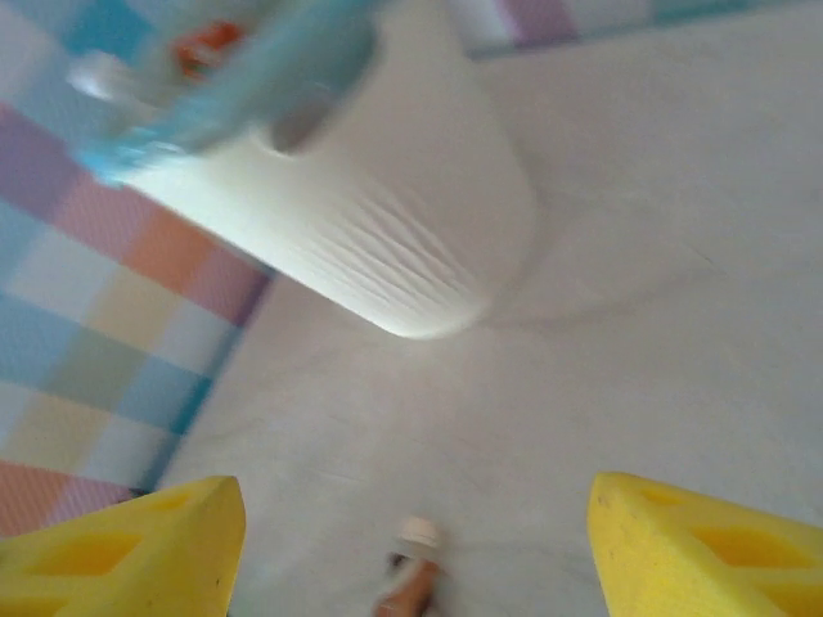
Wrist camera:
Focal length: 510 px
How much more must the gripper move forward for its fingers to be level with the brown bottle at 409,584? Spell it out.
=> seventeen centimetres
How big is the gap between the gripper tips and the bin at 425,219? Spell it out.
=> twenty-nine centimetres
